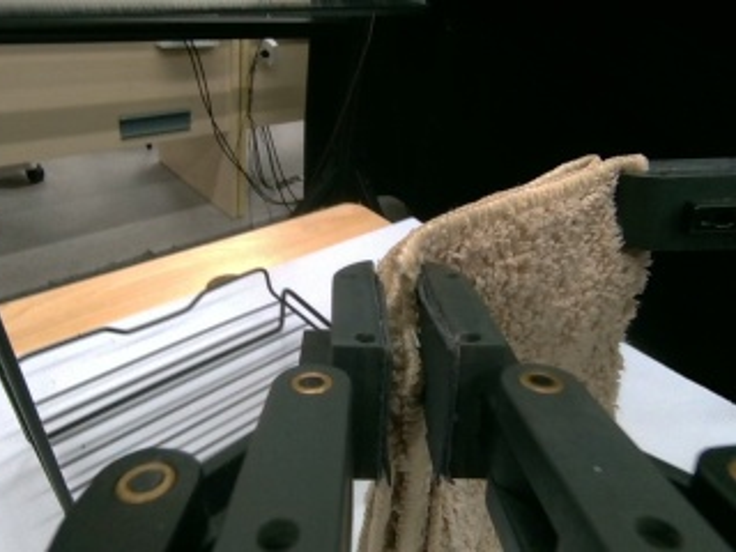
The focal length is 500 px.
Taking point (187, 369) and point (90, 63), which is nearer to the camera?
point (187, 369)

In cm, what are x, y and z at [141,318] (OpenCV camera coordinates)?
(-19.1, 3.6, 41.1)

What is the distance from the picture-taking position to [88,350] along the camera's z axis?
0.373m

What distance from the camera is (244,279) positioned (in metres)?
0.481

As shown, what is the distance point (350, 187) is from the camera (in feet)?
5.203

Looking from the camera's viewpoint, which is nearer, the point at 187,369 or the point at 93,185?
the point at 187,369

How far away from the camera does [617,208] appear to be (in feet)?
0.501

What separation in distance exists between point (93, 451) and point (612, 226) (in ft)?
1.045

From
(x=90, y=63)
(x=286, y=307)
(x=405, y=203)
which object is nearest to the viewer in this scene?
(x=286, y=307)

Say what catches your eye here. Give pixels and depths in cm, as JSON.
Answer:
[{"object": "terry cloth", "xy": [532, 277], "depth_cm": 13.3}, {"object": "rack", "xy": [155, 355], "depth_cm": 38.0}]

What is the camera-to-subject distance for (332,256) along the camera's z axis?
54.0 centimetres

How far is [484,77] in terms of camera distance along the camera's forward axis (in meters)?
1.332

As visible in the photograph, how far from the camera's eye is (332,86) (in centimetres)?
139.1

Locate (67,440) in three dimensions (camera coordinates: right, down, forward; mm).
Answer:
(-193, 106, 309)

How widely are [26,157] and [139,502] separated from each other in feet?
4.816

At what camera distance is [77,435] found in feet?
1.028

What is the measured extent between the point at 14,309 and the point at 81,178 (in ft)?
5.423

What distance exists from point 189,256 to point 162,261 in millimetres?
29
